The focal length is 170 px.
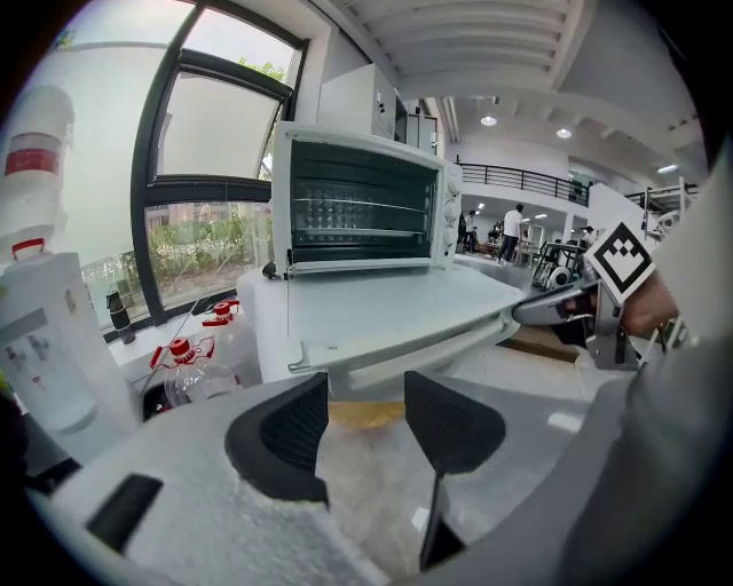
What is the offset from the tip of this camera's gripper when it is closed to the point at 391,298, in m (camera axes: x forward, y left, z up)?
(0.138, -0.027, 0.040)

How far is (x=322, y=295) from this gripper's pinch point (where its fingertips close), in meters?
0.16

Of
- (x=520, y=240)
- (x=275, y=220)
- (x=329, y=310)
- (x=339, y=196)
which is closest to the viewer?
(x=329, y=310)

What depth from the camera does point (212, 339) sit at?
0.45 meters

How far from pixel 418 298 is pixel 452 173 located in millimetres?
331

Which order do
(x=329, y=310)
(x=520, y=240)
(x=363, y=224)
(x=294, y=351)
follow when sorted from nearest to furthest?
(x=294, y=351), (x=329, y=310), (x=363, y=224), (x=520, y=240)

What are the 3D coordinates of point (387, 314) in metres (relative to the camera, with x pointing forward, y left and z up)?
(0.202, -0.025, -0.030)

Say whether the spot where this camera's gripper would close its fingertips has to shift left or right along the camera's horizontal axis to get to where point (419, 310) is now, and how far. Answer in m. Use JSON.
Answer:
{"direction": "right", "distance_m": 0.059}

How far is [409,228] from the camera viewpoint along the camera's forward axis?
0.40 metres

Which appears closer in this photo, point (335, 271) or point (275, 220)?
point (275, 220)

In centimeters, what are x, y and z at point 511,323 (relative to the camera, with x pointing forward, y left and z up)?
(22.3, -22.7, -5.4)

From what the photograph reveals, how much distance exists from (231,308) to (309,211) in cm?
68.6

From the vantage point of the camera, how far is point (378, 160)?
1.005 ft

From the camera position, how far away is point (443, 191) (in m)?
0.35

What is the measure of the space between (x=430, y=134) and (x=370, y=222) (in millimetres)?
1416

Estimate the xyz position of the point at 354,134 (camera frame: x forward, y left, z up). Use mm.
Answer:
(240, 22, 268)

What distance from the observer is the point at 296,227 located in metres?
0.29

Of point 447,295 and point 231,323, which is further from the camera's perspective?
point 231,323

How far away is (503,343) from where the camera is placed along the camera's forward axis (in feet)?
4.02

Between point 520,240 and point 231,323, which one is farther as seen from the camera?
point 520,240

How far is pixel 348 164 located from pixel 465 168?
23.905 ft

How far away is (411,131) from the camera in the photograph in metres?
1.07

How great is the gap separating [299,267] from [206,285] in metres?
1.09

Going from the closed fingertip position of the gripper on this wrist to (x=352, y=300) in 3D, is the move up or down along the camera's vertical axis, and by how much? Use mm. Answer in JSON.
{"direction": "up", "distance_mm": 38}

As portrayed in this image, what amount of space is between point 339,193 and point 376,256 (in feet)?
0.50

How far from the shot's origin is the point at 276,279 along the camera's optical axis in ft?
1.03

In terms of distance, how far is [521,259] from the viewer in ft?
12.44
